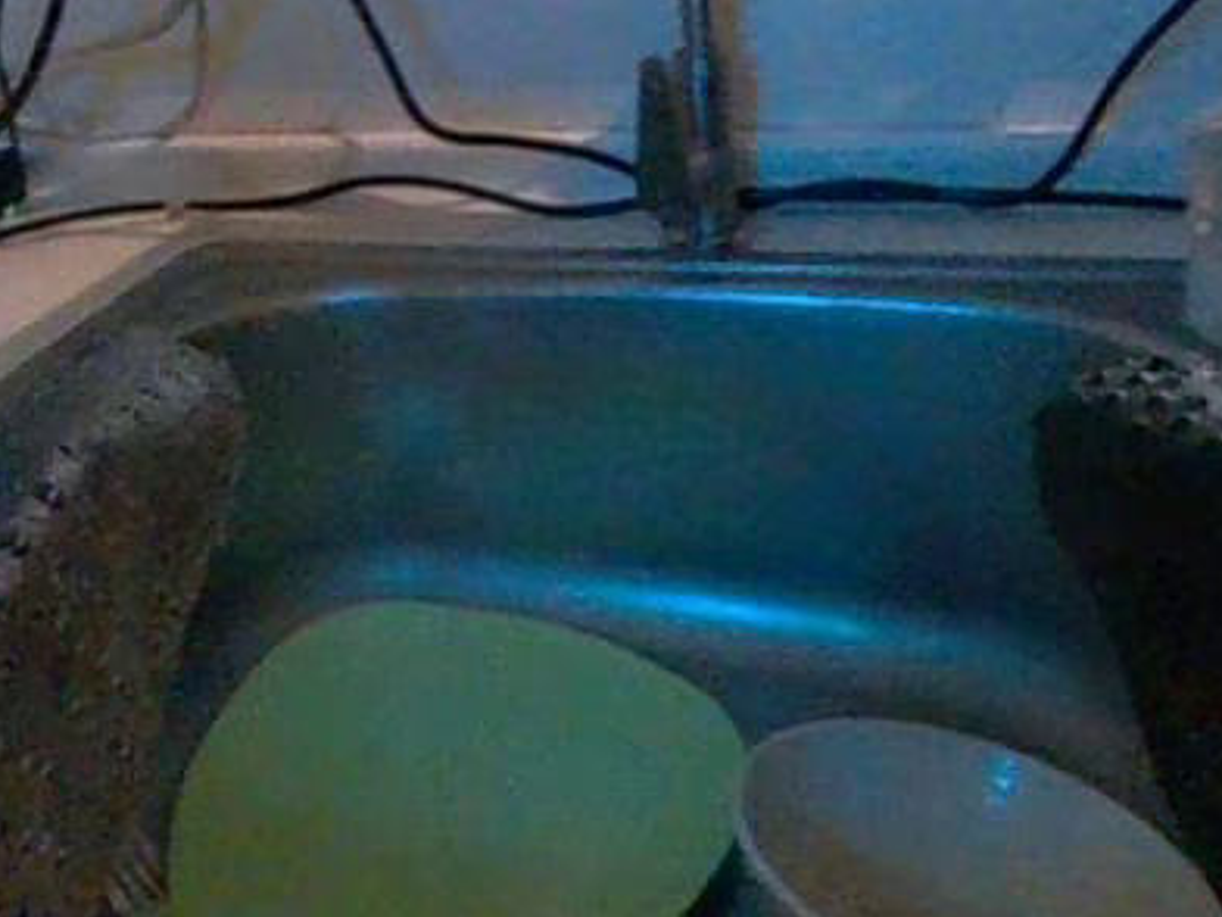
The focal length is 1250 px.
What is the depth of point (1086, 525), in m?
0.09
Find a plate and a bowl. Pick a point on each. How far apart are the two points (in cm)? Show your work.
Plate: at (450, 812), depth ≈ 48.0 cm
Bowl: at (980, 874), depth ≈ 41.6 cm
Difference across the image ≈ 18.3 cm
Depth difference = 48.0 − 41.6 = 6.4 cm
Distance = √(difference across the image² + depth difference²) = √(18.3² + 6.4²) = 19.4 cm
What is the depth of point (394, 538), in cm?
59.6
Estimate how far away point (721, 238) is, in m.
0.56
